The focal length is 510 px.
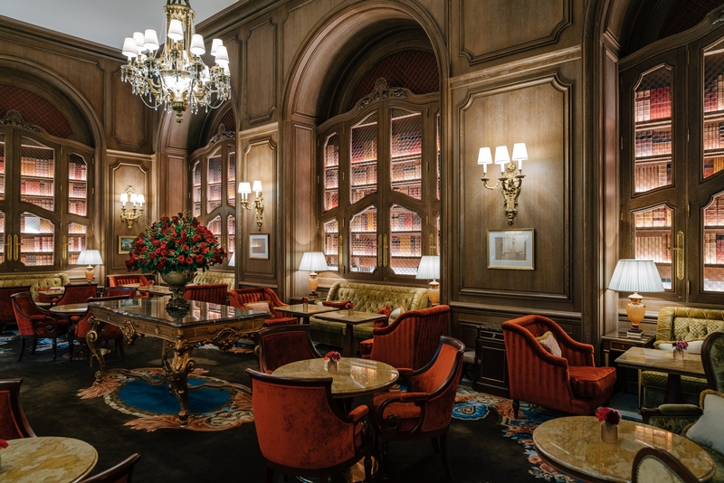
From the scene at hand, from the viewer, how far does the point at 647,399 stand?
4.21m

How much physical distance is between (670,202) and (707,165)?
0.43 metres

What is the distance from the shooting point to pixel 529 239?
509 centimetres

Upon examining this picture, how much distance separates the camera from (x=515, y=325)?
421 cm

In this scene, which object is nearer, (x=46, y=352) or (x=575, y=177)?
(x=575, y=177)

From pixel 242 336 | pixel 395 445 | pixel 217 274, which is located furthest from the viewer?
pixel 217 274

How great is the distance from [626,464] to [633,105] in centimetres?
405

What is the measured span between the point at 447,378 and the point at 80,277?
8.89 m

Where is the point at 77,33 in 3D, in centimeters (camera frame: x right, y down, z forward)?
(-507, -371, 905)

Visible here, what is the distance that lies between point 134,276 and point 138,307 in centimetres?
548

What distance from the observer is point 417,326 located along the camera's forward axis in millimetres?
5031

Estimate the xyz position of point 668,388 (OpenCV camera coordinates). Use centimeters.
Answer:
(222, 107, 369)

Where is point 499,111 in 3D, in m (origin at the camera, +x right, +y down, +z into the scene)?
(1.44, -1.36, 5.33)

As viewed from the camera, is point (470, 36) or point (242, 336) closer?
point (242, 336)

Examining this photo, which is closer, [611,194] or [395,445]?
[395,445]

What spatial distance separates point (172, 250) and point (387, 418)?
8.89 ft

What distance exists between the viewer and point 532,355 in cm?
409

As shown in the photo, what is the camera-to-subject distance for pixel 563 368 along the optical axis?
3924mm

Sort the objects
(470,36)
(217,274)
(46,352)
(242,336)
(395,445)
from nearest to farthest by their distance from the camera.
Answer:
(395,445)
(242,336)
(470,36)
(46,352)
(217,274)

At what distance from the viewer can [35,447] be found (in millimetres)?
2072

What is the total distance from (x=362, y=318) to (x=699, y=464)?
374cm

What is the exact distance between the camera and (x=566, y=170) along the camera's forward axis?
15.9ft

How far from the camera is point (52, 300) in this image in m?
7.98
